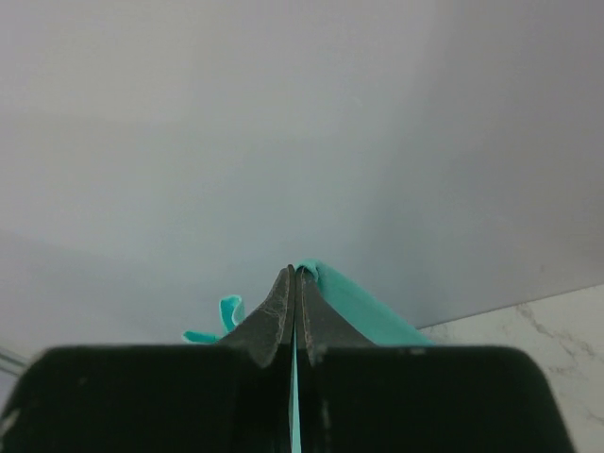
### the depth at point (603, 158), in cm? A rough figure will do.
40 cm

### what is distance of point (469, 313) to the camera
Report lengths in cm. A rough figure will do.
62 cm

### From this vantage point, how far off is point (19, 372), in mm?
747 mm

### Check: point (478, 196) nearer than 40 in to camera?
Yep

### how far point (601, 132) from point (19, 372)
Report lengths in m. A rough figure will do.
1.04 m

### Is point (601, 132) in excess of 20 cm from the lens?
Yep

